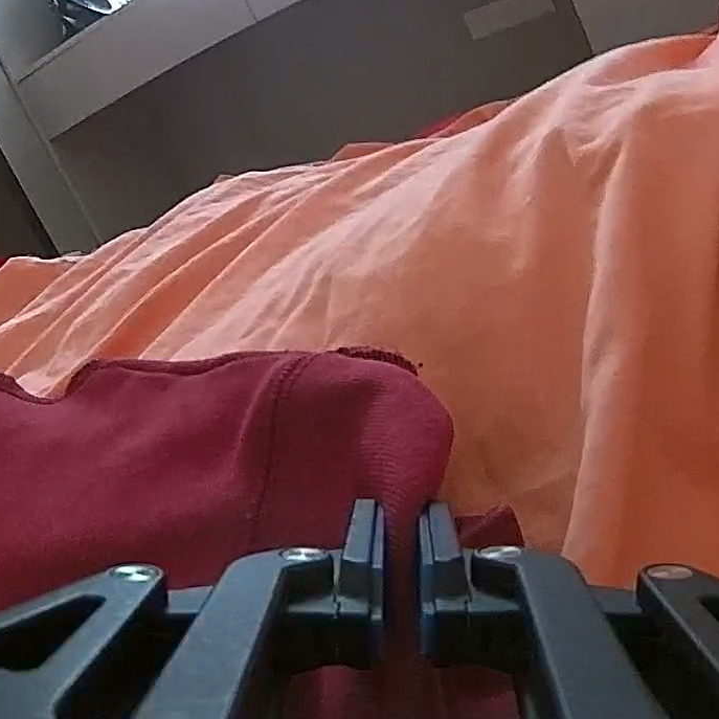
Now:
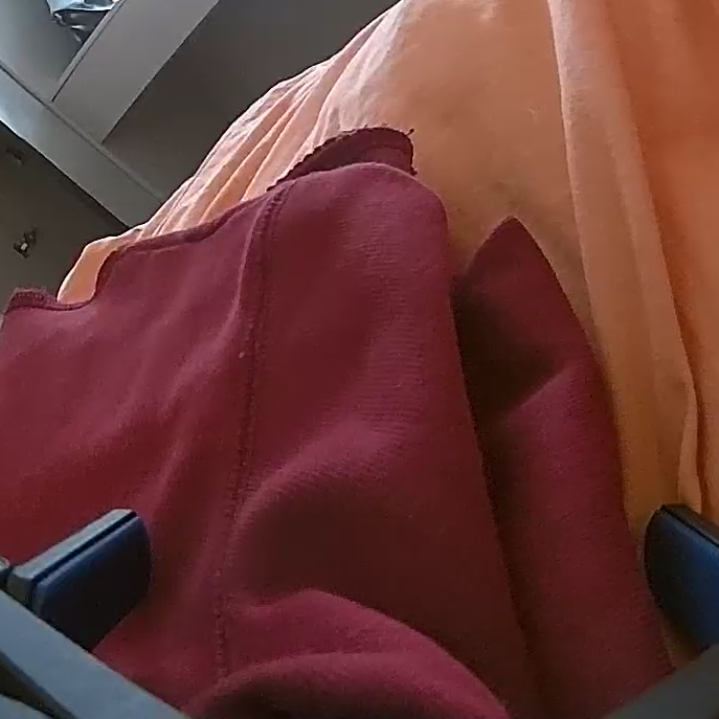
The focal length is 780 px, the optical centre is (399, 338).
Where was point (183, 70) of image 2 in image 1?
[149, 97]
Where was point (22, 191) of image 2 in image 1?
out of view
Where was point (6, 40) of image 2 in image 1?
out of view
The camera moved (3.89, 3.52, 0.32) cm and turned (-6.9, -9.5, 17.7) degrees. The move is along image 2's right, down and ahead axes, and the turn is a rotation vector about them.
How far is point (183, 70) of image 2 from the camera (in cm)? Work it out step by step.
Match in image 1: (149, 97)
Lens distortion: too large to triangulate
Depth by eye: about 232.4 cm
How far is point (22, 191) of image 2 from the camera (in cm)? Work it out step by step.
Match in image 1: out of view, so can't triangulate
Depth by eye: about 233.7 cm
